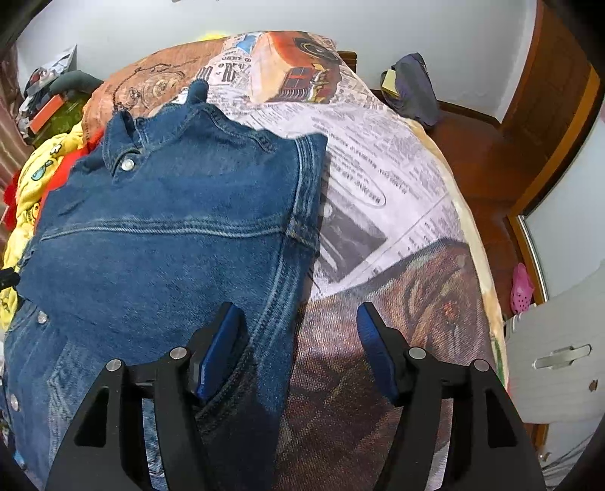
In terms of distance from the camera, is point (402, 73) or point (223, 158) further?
point (402, 73)

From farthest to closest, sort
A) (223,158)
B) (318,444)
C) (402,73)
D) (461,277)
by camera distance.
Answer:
(402,73), (223,158), (461,277), (318,444)

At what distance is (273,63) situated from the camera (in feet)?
1.296

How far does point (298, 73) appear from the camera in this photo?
15.43 inches

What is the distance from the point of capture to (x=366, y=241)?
155 millimetres

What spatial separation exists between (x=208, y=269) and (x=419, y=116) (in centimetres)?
138.1

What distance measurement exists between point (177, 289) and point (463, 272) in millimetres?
197

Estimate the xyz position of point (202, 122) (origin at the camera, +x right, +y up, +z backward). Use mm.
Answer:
(-104, 142, -216)

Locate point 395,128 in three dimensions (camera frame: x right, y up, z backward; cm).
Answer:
(12.5, 15.3, -24.5)

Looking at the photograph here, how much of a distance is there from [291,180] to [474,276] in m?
0.166

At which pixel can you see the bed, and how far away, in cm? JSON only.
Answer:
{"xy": [397, 196], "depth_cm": 17.3}

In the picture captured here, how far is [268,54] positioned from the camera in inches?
15.68

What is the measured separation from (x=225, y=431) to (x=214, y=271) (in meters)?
0.091

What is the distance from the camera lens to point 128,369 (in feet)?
0.200

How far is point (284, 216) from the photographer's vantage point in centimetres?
15.0

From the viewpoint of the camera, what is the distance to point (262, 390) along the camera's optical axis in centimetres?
10.4

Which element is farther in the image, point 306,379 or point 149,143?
point 149,143

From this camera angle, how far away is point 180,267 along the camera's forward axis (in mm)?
130
